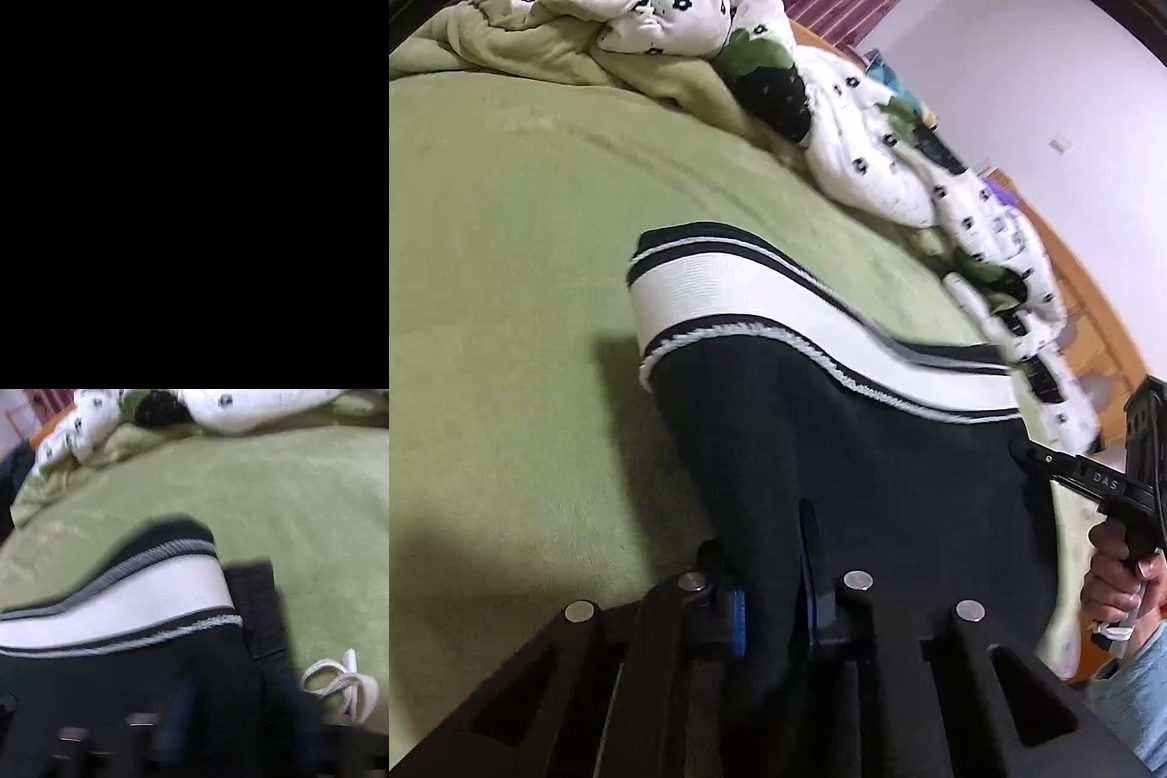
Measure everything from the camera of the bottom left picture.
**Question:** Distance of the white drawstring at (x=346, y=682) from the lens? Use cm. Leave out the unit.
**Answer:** 11.1

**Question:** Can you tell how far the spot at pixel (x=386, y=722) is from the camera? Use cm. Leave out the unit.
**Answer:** 8.8

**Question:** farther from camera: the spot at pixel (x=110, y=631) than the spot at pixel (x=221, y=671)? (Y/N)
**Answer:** Y

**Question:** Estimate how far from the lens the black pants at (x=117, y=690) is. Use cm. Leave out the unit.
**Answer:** 14.4

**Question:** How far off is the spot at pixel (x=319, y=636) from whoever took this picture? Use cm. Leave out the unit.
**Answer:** 14.0

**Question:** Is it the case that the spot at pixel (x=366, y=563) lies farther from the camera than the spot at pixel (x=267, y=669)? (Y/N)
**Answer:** Y

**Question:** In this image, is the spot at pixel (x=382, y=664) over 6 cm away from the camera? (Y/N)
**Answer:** Y

